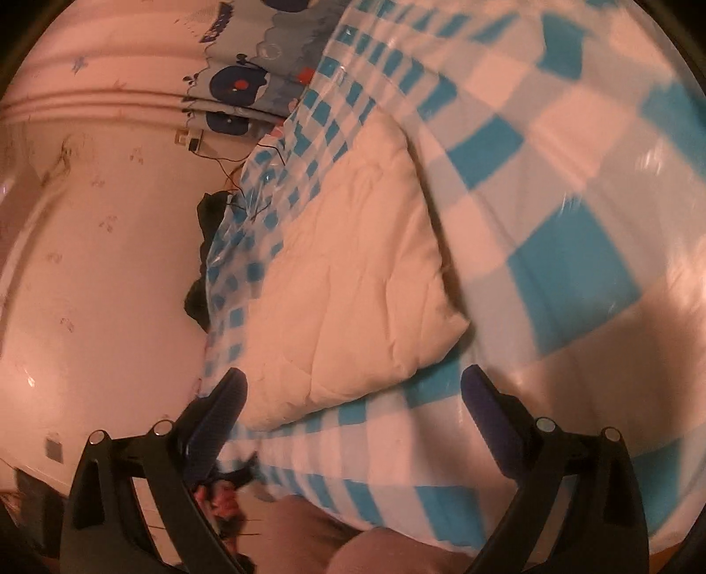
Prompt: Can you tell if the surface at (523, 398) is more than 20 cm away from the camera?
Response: nope

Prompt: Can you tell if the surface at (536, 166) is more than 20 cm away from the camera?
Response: nope

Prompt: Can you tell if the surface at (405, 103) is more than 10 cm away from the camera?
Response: yep

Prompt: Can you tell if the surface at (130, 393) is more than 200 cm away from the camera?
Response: nope

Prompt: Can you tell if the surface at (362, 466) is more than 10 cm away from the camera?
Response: yep

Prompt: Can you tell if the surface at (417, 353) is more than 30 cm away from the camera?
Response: nope

